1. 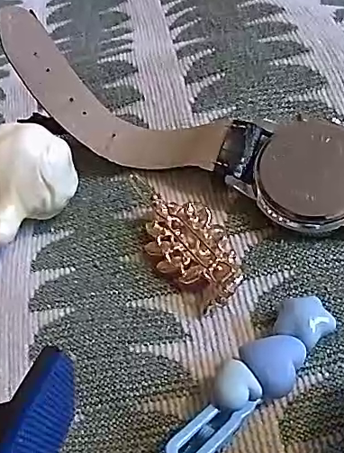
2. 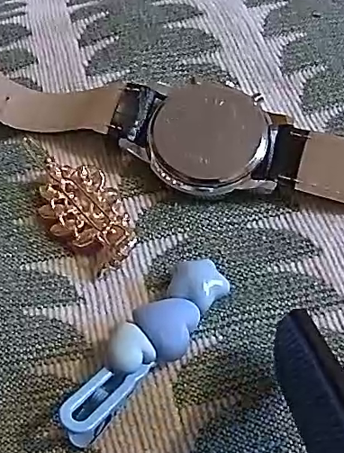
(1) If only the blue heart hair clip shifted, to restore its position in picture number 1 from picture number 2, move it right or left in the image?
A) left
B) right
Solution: B
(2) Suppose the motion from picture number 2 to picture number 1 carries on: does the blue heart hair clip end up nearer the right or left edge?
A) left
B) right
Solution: B
